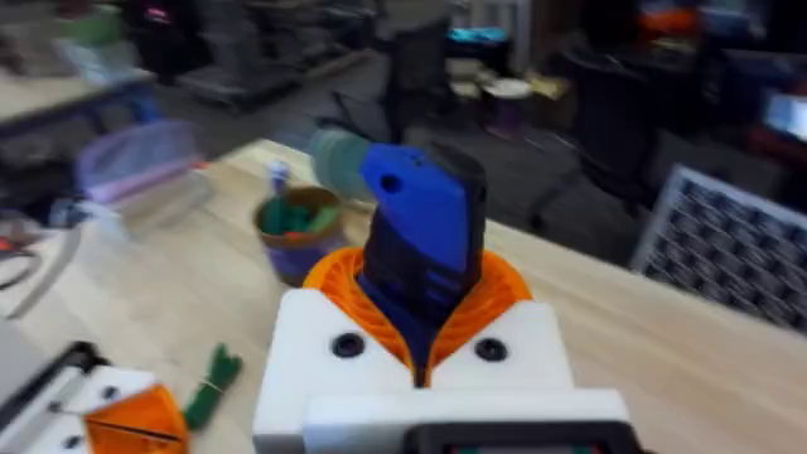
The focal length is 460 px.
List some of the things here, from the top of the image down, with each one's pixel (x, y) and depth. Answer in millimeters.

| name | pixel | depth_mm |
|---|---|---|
| black office chair | [418, 87] | 1881 |
| black office chair | [615, 125] | 1630 |

